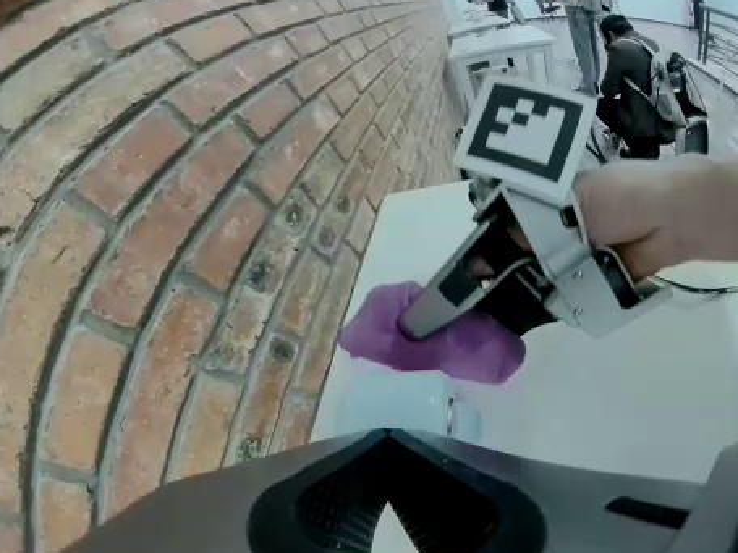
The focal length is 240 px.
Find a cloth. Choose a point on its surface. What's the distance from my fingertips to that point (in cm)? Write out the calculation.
Where the fingertips would meet: pixel (403, 426), depth ≈ 11.0 cm
Cloth: pixel (429, 340), depth ≈ 18.7 cm
Forward = object depth - fingertip depth = 18.7 - 11.0 = 7.7 cm
Right of the fingertips ≈ 2.5 cm
Down from the fingertips ≈ -3.3 cm
Distance = √(forward² + right² + down²) = √(7.7² + 2.5² + (-3.3)²) = 8.7 cm
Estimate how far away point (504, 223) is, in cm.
12.9
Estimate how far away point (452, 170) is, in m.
1.11
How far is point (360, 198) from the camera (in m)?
0.42
